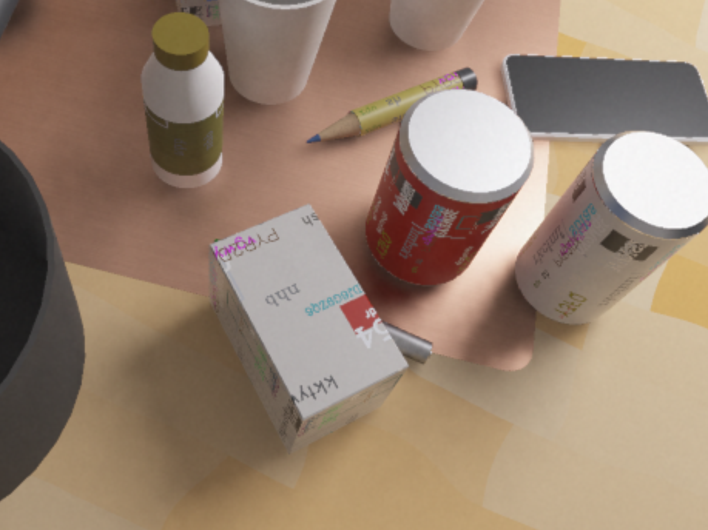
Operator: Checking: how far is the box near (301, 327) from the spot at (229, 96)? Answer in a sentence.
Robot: The 3D distance between the box near (301, 327) and the spot at (229, 96) comes to 22.1 centimeters.
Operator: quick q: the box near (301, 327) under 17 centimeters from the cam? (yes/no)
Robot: No.
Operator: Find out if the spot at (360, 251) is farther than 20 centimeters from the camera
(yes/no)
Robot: Yes.
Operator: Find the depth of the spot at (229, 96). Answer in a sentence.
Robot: The distance from the camera to the spot at (229, 96) is 53.0 centimeters.
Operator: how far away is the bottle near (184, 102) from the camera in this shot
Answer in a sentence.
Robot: The bottle near (184, 102) is at a depth of 41.6 centimeters.
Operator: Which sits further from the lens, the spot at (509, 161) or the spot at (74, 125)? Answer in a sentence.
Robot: Of the spot at (74, 125) and the spot at (509, 161), the one with the larger depth is the spot at (74, 125).
